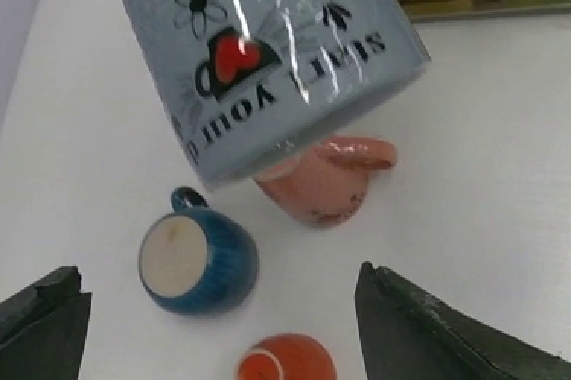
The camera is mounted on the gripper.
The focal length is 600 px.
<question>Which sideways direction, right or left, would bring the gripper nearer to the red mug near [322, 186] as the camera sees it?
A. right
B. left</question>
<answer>A</answer>
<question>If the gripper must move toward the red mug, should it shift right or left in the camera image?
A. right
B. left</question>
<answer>A</answer>
